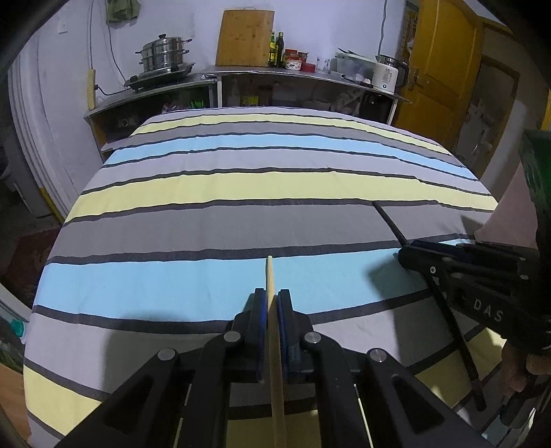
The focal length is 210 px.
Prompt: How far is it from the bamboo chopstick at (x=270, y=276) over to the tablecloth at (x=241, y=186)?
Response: 97 millimeters

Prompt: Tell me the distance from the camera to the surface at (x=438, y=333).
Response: 112 millimeters

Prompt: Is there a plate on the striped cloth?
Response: No, there is no plate on the striped cloth.

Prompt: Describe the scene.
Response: A table covered with a striped cloth fills most of the view, with black gripper jaws around a thin, pale stick at the front and another black device with a dark stick on the right. Behind the table are counters holding a pot, bottles and other kitchen items. A wooden door stands open at the back right.

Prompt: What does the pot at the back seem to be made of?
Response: The pot seems to be made of shiny metal.

